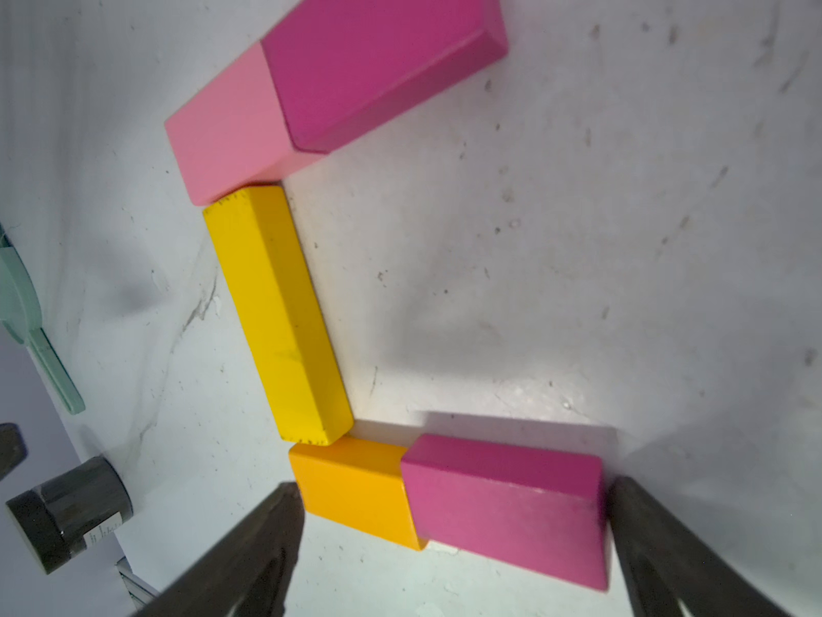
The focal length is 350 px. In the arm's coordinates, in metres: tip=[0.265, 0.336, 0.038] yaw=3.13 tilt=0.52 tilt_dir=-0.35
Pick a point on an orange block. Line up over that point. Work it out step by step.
Orange block: pixel (355, 494)
Where the gripper would land: (467, 479)
Error right in the picture: about -0.045 m
Error up in the picture: about -0.025 m
Picture right, in the arm's axes = (cos(yaw), sin(yaw)) = (cos(3.13), sin(3.13)) = (-1.000, 0.012)
Picture up, in the arm's axes = (-sin(yaw), cos(yaw)) = (-0.012, -1.000)
Move = error right * picture right + error up * picture up = -0.045 * (-1.000, 0.012) + (-0.025) * (-0.012, -1.000) = (0.045, 0.024) m
Target = tip + move = (0.265, 0.336) + (0.045, 0.024) = (0.310, 0.360) m
Length of the move = sqrt(0.045^2 + 0.024^2) = 0.051 m
Lined up to begin with (within 0.02 m)? 0.051 >= 0.02, so no
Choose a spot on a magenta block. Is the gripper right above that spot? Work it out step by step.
Magenta block: pixel (504, 508)
Where the gripper would land: (467, 479)
Error right in the picture: about 0.011 m
Error up in the picture: about -0.005 m
Picture right, in the arm's axes = (cos(yaw), sin(yaw)) = (cos(3.13), sin(3.13)) = (-1.000, 0.012)
Picture up, in the arm's axes = (-sin(yaw), cos(yaw)) = (-0.012, -1.000)
Move = error right * picture right + error up * picture up = 0.011 * (-1.000, 0.012) + (-0.005) * (-0.012, -1.000) = (-0.011, 0.005) m
Target = tip + move = (0.265, 0.336) + (-0.011, 0.005) = (0.254, 0.341) m
Length of the move = sqrt((-0.011)^2 + 0.005^2) = 0.012 m
Lined up (within 0.02 m)? 0.012 < 0.02, so yes
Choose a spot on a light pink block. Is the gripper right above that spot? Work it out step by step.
Light pink block: pixel (227, 127)
Where the gripper would land: (467, 479)
Error right in the picture: about -0.084 m
Error up in the picture: about 0.092 m
Picture right, in the arm's axes = (cos(yaw), sin(yaw)) = (cos(3.13), sin(3.13)) = (-1.000, 0.012)
Picture up, in the arm's axes = (-sin(yaw), cos(yaw)) = (-0.012, -1.000)
Move = error right * picture right + error up * picture up = -0.084 * (-1.000, 0.012) + 0.092 * (-0.012, -1.000) = (0.083, -0.093) m
Target = tip + move = (0.265, 0.336) + (0.083, -0.093) = (0.348, 0.243) m
Length of the move = sqrt(0.083^2 + (-0.093)^2) = 0.125 m
Lined up (within 0.02 m)? 0.125 >= 0.02, so no
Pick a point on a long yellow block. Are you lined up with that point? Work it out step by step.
Long yellow block: pixel (278, 315)
Where the gripper would land: (467, 479)
Error right in the picture: about -0.074 m
Error up in the picture: about 0.035 m
Picture right, in the arm's axes = (cos(yaw), sin(yaw)) = (cos(3.13), sin(3.13)) = (-1.000, 0.012)
Picture up, in the arm's axes = (-sin(yaw), cos(yaw)) = (-0.012, -1.000)
Move = error right * picture right + error up * picture up = -0.074 * (-1.000, 0.012) + 0.035 * (-0.012, -1.000) = (0.074, -0.036) m
Target = tip + move = (0.265, 0.336) + (0.074, -0.036) = (0.339, 0.300) m
Length of the move = sqrt(0.074^2 + (-0.036)^2) = 0.082 m
Lined up (within 0.02 m)? 0.082 >= 0.02, so no
